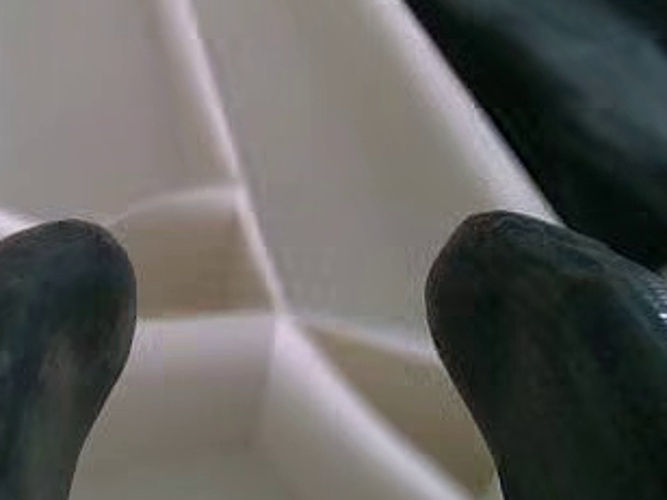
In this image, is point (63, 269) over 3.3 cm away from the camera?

yep

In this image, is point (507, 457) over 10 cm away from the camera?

nope

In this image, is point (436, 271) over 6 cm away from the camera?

yep

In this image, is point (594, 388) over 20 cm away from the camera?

nope

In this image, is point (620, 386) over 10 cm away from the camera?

nope

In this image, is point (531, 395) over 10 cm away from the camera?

nope

